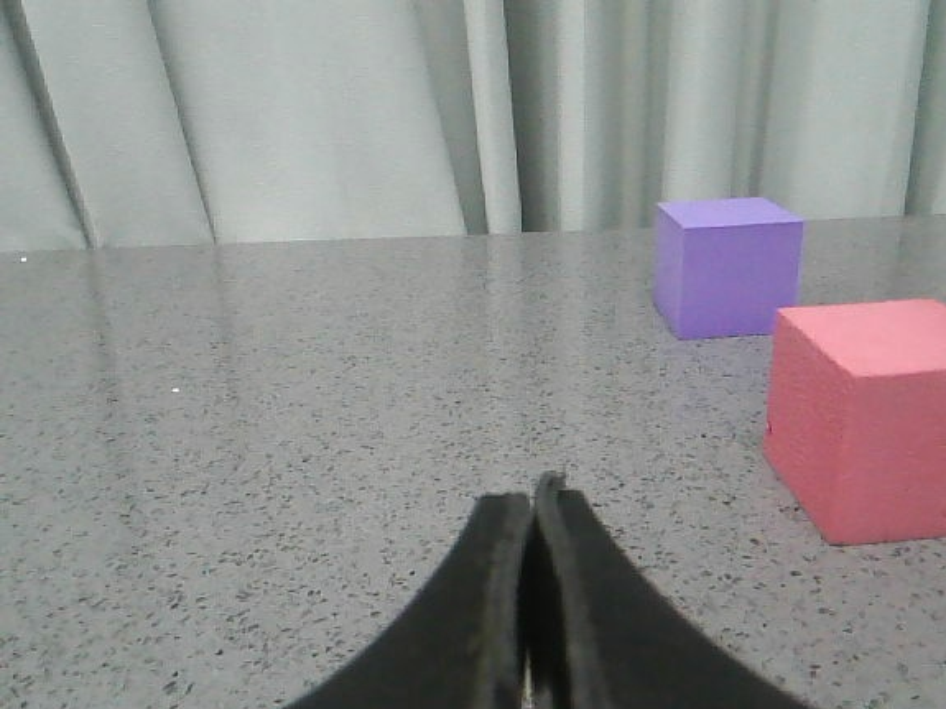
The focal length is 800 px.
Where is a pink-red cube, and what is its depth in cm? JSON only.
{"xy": [900, 403], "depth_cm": 23.7}
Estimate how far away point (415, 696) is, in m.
0.07
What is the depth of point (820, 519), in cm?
26.0
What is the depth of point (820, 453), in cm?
25.7
